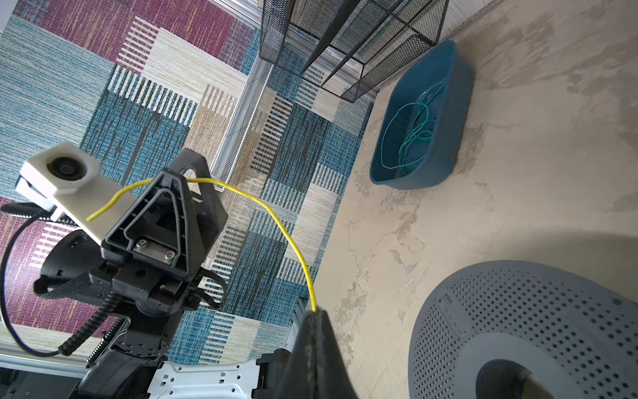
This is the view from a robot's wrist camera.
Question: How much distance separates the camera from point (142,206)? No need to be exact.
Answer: Somewhere near 16 cm.

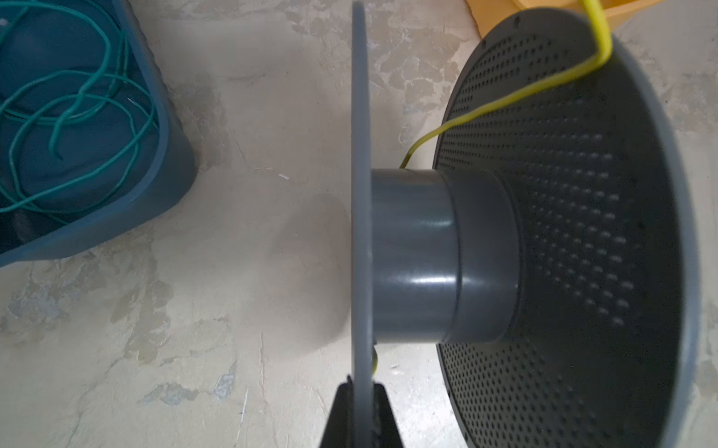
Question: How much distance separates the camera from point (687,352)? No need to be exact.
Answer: Somewhere near 6 cm.

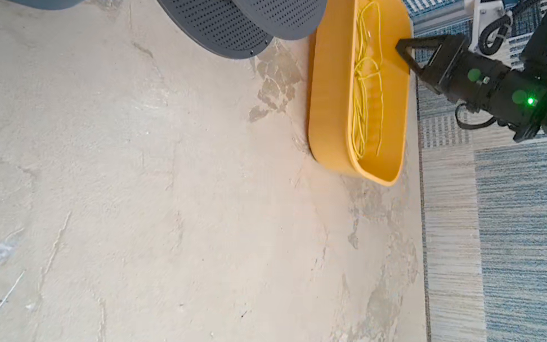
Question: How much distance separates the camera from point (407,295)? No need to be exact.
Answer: Somewhere near 68 cm.

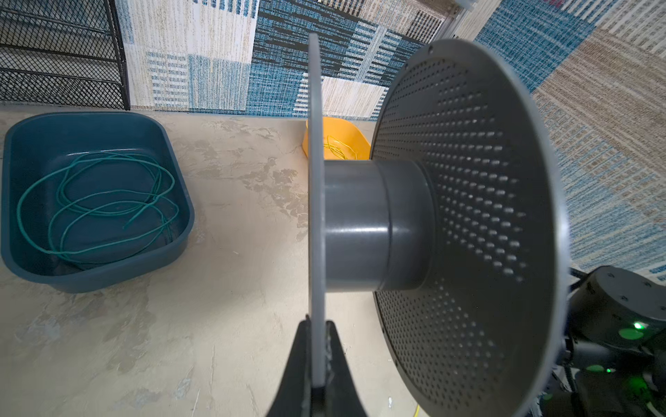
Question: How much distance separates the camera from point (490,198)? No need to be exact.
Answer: Somewhere near 8 cm.

